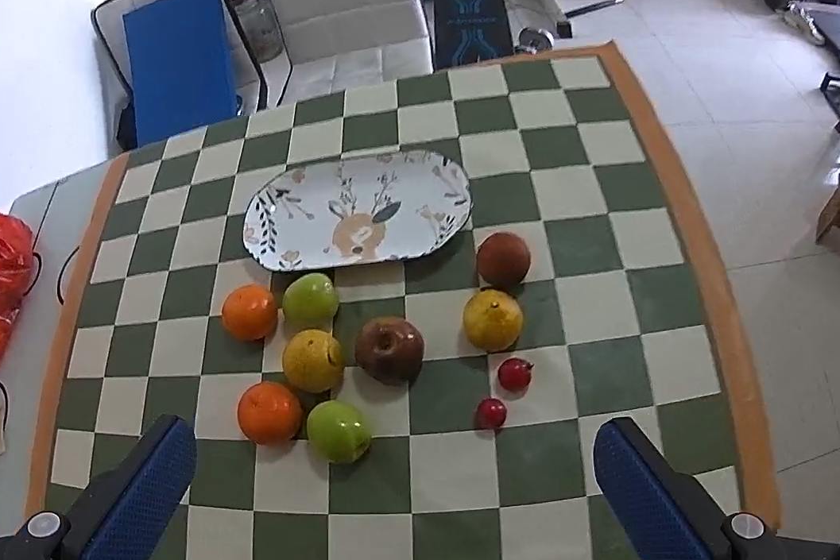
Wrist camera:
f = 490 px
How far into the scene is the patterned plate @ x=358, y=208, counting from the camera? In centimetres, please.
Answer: ~57.0 centimetres
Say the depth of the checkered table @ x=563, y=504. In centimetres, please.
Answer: ~37.6 centimetres
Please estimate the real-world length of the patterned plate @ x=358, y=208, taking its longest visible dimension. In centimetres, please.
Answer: ~27.0 centimetres
